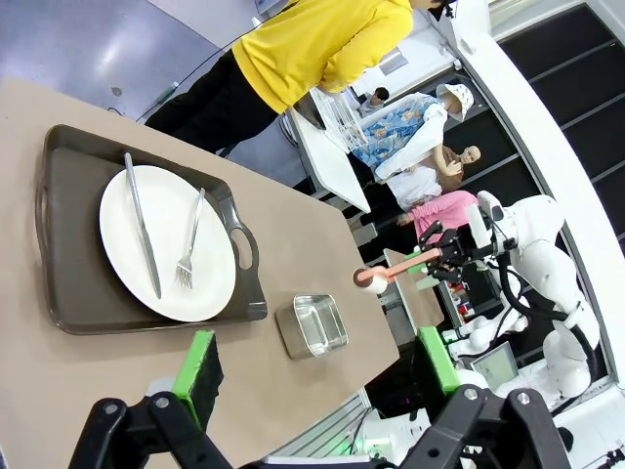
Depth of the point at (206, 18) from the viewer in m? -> 2.66 metres
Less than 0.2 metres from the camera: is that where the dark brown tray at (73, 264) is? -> no
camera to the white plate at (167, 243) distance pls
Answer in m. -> 0.50 metres
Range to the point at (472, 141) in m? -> 4.71 metres
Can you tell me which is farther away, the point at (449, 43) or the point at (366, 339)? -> the point at (449, 43)
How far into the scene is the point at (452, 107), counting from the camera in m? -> 2.10 metres
